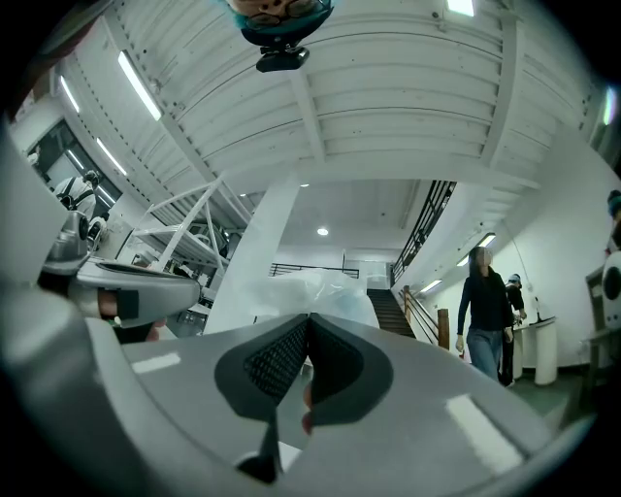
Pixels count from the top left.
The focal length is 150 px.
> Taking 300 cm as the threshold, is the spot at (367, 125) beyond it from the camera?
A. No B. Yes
A.
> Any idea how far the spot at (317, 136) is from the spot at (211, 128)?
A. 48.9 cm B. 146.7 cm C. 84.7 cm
B.
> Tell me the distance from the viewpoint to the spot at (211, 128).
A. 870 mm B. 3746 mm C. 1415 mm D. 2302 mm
C.
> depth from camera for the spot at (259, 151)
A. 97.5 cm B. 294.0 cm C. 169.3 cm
C.
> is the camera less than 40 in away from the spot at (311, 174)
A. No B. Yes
A.
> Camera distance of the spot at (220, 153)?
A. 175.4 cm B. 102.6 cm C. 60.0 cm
A.
